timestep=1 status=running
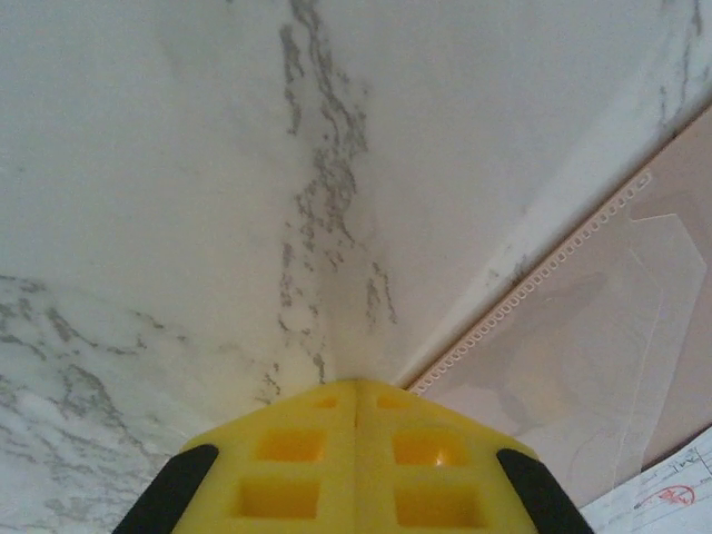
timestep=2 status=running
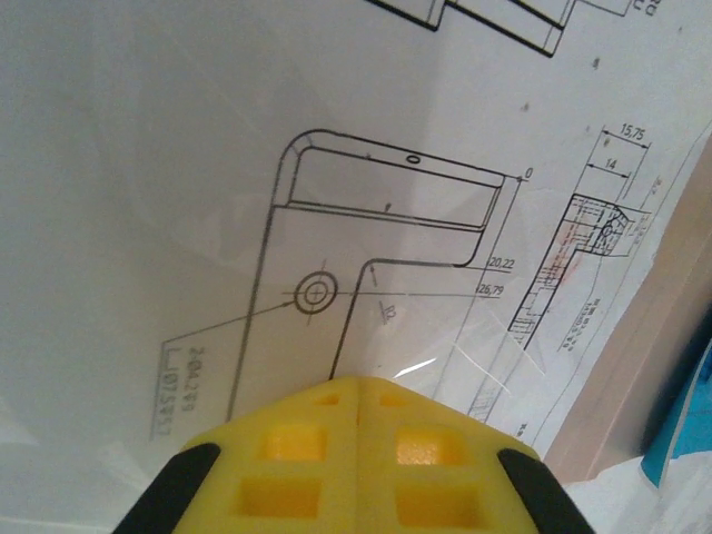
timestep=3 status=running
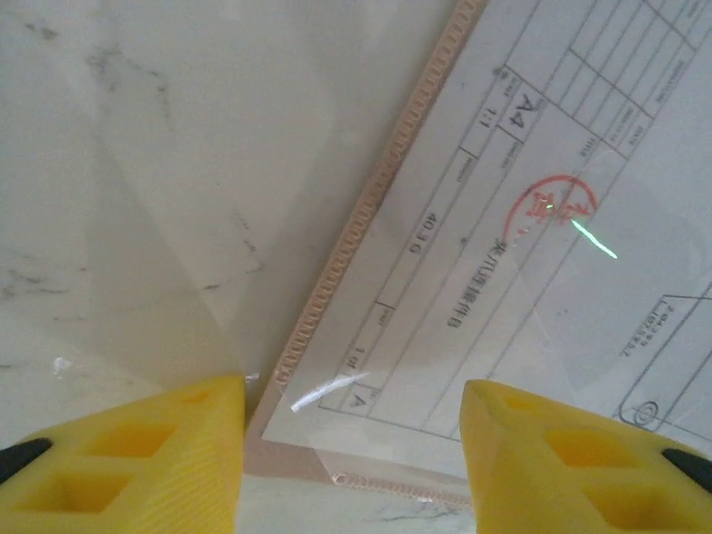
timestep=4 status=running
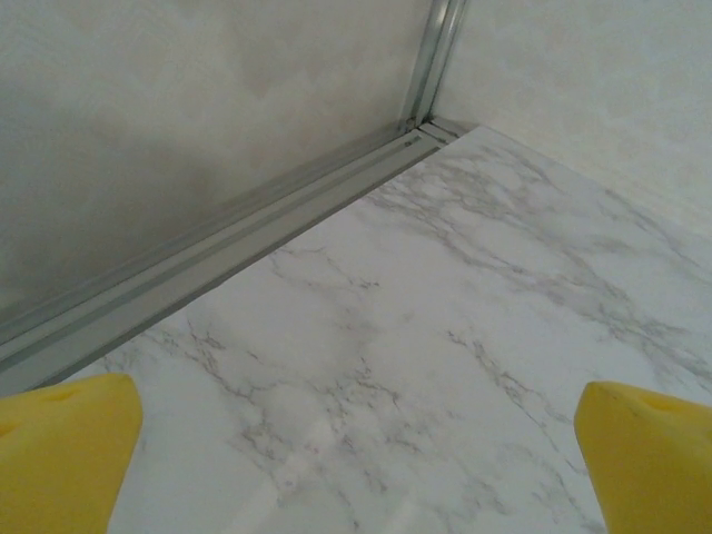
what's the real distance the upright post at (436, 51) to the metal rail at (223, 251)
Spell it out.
Thirty-eight centimetres
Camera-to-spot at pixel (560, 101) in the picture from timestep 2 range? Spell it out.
Eight centimetres
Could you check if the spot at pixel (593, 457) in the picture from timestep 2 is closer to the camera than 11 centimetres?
No
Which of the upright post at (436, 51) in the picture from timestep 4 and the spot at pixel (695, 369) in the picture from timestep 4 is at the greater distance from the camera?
The upright post at (436, 51) in the picture from timestep 4
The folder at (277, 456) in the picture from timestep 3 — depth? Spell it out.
Ten centimetres
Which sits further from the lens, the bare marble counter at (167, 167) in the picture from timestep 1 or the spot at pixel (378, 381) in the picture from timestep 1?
The spot at pixel (378, 381) in the picture from timestep 1
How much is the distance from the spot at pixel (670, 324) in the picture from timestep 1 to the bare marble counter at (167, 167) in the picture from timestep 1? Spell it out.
Twelve centimetres
